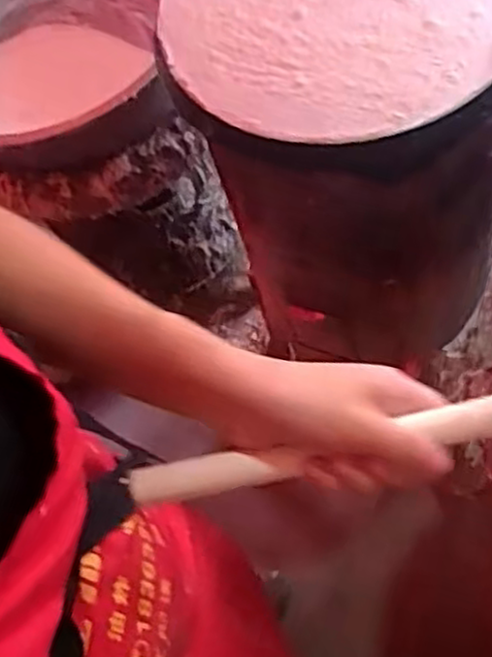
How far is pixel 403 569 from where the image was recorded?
1.338 metres

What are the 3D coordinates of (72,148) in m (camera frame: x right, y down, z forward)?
(-0.235, -0.246, 1.076)

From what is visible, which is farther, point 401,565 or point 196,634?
point 401,565

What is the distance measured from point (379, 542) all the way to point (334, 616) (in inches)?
6.60

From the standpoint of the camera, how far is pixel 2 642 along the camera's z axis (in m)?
0.285

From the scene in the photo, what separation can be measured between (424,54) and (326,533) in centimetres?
96.4

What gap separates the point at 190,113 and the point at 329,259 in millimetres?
237

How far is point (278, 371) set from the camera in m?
0.374

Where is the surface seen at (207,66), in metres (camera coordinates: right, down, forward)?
(-0.035, -0.263, 0.770)

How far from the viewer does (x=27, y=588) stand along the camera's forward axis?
0.293 metres

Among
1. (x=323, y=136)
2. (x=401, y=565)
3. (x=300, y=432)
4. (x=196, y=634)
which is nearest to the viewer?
(x=300, y=432)

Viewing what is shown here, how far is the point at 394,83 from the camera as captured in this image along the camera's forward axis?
69.6cm

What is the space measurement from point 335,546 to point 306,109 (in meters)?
0.933

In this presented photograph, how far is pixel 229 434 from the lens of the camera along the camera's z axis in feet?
1.262

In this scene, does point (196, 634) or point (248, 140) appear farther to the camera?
point (248, 140)

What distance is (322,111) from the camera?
70.0 centimetres

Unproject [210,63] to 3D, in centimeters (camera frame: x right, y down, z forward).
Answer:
(-3.2, -26.6, 76.9)

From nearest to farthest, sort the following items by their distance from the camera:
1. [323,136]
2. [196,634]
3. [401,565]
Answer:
[196,634] → [323,136] → [401,565]

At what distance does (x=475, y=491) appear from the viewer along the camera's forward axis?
1.356m

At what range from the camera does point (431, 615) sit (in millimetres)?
1286

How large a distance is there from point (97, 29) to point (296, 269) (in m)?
0.568

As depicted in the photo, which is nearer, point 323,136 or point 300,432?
point 300,432

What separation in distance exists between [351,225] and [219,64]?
21.6 centimetres
